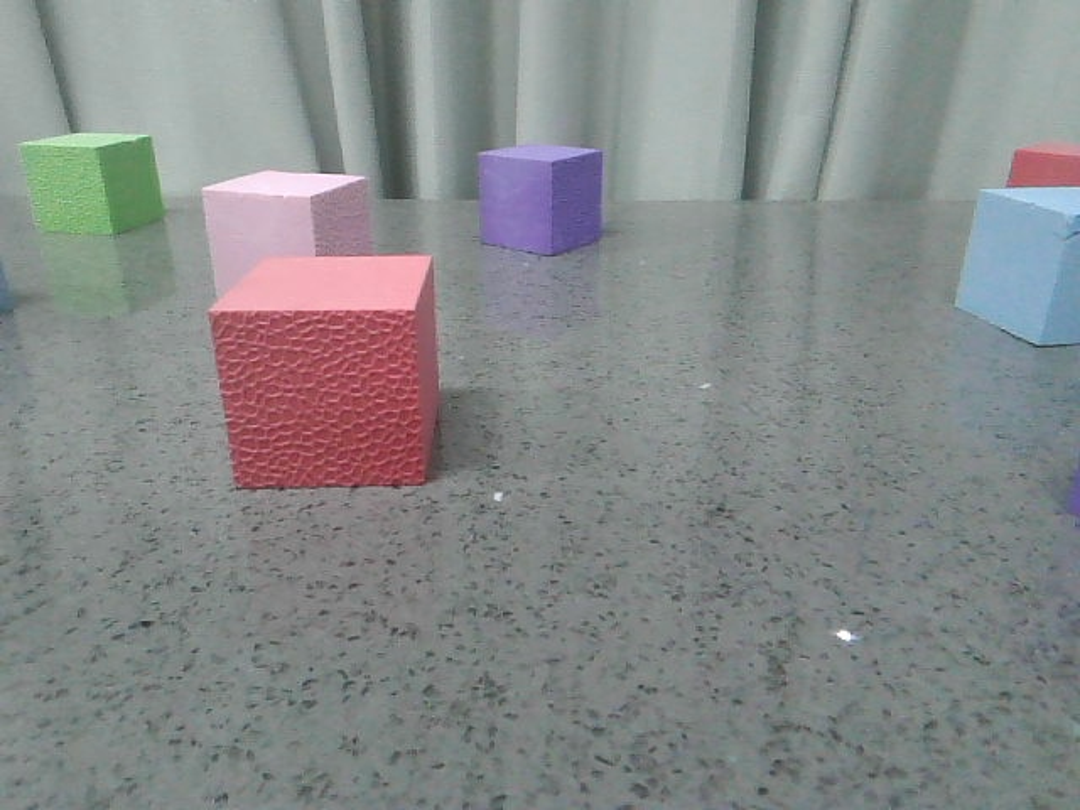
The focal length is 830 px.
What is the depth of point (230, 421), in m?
0.26
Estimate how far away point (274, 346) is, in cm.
24.7
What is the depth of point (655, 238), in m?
0.72
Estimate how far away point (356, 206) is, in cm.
44.6
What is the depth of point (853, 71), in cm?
66.4
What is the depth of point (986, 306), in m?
0.41
